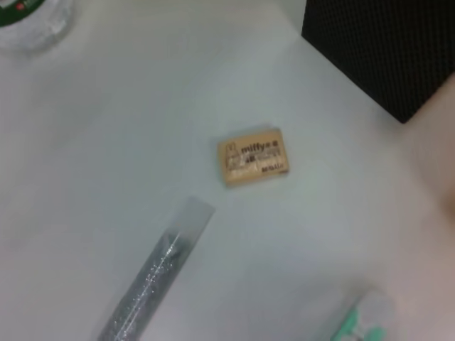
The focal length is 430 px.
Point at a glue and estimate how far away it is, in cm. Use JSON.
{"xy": [153, 277], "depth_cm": 19.8}
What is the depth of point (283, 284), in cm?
19.5
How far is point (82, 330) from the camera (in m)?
0.195
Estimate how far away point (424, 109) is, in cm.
21.2
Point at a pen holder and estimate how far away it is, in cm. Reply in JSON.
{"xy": [384, 42], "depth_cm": 17.6}
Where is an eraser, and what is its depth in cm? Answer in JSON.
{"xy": [254, 156], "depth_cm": 19.8}
